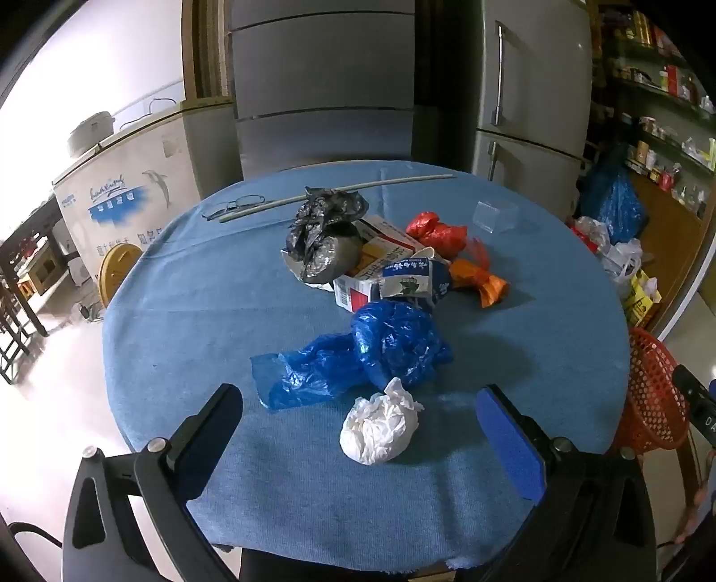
Input: Tell me the distance between the camera and the white box at pixel [381, 244]. Report lengths in inches.
Output: about 11.3 inches
Input: The blue cloth at pixel [188, 323] is how far from the camera in inches?
Output: about 10.7 inches
Input: What's the distance to the white crumpled tissue at pixel [378, 430] from the camera position in inches?
Output: about 6.2 inches
Input: Can you measure the white box at pixel [381, 244] to the blue-white carton at pixel [410, 278] in inches?
Output: about 2.7 inches
Input: Range to the orange bag at pixel [481, 279] in inches?
Output: about 11.0 inches
Input: Check which of the red bag at pixel [436, 230] and the dark foil bag at pixel [322, 233] is farther from the camera.
Output: the red bag
Input: How far does the camera sit from the long thin rod at pixel [388, 182] in inches?
Output: about 22.5 inches
Input: Distance from camera to the blue plastic bag at pixel [358, 353]: does it exceed 6 inches? Reply YES or NO.
Output: YES
